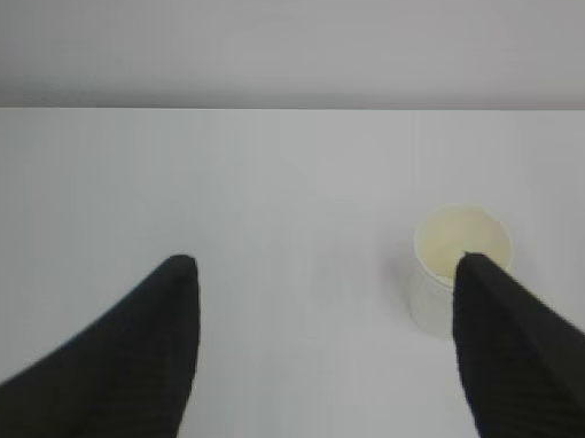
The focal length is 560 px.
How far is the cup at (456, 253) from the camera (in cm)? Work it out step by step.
Physical size ≈ 9.4 cm
Edges: (411, 309), (490, 214)
Size in the image = sqrt((490 - 411)^2 + (309 - 214)^2) = 124 px
Distance from the camera = focal length * physical size / size in the image = 560 * 9.4 / 124 = 42.5 cm
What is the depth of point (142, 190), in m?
0.537
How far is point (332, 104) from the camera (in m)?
0.666
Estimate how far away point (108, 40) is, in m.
0.599
